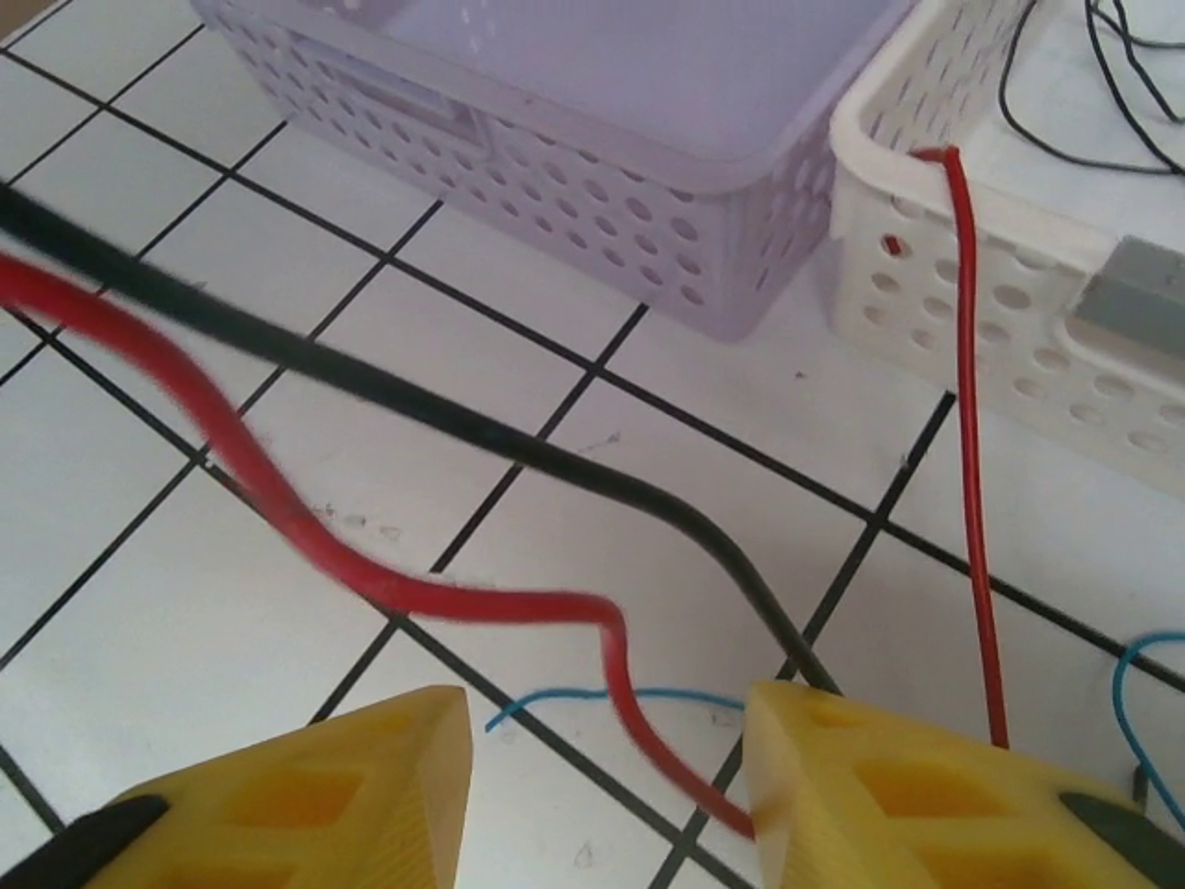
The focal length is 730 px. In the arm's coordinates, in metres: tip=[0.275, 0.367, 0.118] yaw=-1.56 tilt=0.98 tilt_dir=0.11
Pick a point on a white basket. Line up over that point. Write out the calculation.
White basket: at (1108, 399)
Going straight down, the gripper lands at: (671, 791)
Error right in the image ≈ 0.114 m
Error up in the image ≈ 0.081 m
Image right, in the arm's axes = (cos(yaw), sin(yaw)) = (cos(-1.56), sin(-1.56)) = (0.011, -1.000)
Image up, in the arm's axes = (-sin(yaw), cos(yaw)) = (1.000, 0.011)
Move = error right · image right + error up · image up = 0.114 · (0.011, -1.000) + 0.081 · (1.000, 0.011) = (0.082, -0.113) m
New position = tip + move = (0.275, 0.367) + (0.082, -0.113) = (0.357, 0.254) m
Length of the move = √(0.082² + (-0.113)²) = 0.140 m
Lined up already (within 0.02 m)? 0.140 ≥ 0.02, so no
